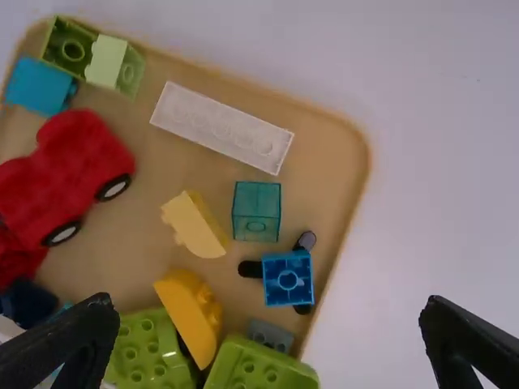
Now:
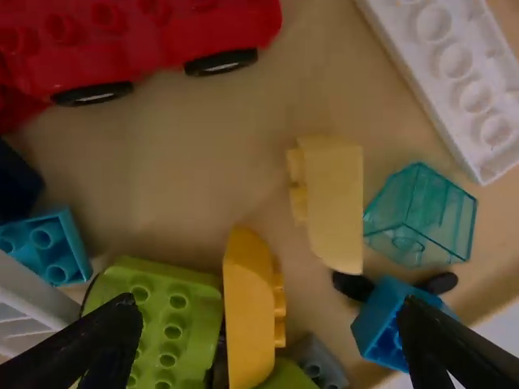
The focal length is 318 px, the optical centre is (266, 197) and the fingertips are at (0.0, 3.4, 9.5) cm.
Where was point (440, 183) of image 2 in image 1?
[253, 186]
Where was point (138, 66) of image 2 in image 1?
[74, 209]
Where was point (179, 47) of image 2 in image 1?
[88, 191]
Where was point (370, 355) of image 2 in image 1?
[269, 302]
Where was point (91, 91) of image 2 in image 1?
[59, 231]
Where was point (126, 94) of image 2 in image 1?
[80, 227]
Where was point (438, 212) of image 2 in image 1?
[256, 200]
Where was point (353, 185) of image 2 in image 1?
[194, 213]
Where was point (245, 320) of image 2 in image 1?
[183, 315]
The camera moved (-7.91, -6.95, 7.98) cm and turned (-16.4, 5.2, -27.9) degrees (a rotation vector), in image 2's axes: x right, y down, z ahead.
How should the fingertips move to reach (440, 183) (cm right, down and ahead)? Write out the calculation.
In image 1: (253, 186)
Lens distortion: small
Corrected for the turn = (253, 186) rotated by (16.4, -5.2, 27.9) degrees = (253, 82)
Shift in x = 253 − 440 = -187 px
Pixels from centre = 253 − 266 = -13 px
Depth = (focal length × move right − pixels from centre × move ahead) / shift = (318 × (-7.91) − (-13) × 7.98) / (-187) = (-2515.38 − (-103.74)) / (-187) = -2411.64 / (-187) = 12.9 cm
Right of the camera = (x − centre x) × depth / focal length = (440 − 266) × 12.9 / 318 = 7.1 cm
Down from the camera = (y − centre y) × depth / focal length = (183 − 197) × 12.9 / 318 = -0.6 cm
From the fingertips = (right, down, depth) − fingertips = (7.1, -0.6, 12.9) − (0.0, 3.4, 9.5) = (7.1, -4.0, 3.4) cm
Between the fingers? no
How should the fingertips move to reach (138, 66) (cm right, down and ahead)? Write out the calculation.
In image 1: (74, 209)
Lens distortion: small
Corrected for the turn = (74, 209) rotated by (16.4, -5.2, 27.9) degrees = (59, 3)
Shift in x = 59 − 138 = -79 px
Pixels from centre = 59 − 266 = -207 px
Depth = (focal length × move right − pixels from centre × move ahead) / shift = (318 × (-7.91) − (-207) × 7.98) / (-79) = (-2515.38 − (-1651.86)) / (-79) = -863.52 / (-79) = 10.9 cm
Right of the camera = (x − centre x) × depth / focal length = (138 − 266) × 10.9 / 318 = -4.4 cm
Down from the camera = (y − centre y) × depth / focal length = (66 − 197) × 10.9 / 318 = -4.5 cm
From the fingertips = (right, down, depth) − fingertips = (-4.4, -4.5, 10.9) − (0.0, 3.4, 9.5) = (-4.4, -7.9, 1.4) cm
Between the fingers? no
